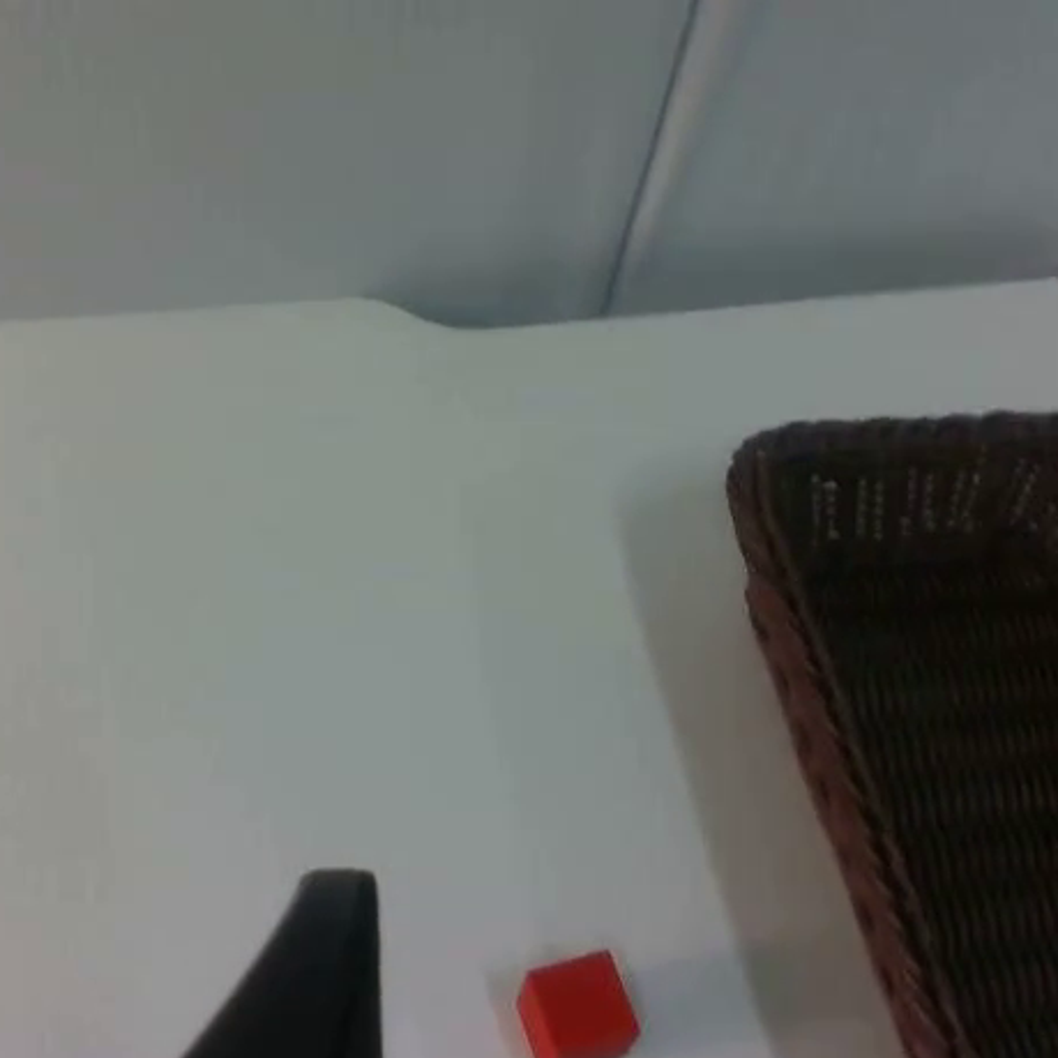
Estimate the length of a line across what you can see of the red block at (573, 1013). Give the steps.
Physical size ≈ 3.5 cm
Endpoints: (524, 1029), (625, 998)
Size in the image = sqrt((625 - 524)^2 + (1029 - 998)^2) = 106 px
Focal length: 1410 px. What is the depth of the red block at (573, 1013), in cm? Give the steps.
Depth = focal length * physical size / size in the image = 1410 * 3.5 / 106 = 46.6 cm
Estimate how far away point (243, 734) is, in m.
0.53
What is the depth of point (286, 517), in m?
0.60
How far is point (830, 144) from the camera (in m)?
0.67
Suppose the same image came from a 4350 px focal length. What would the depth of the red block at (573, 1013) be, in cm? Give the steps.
Depth = focal length * physical size / size in the image = 4350 * 3.5 / 106 = 143.6 cm
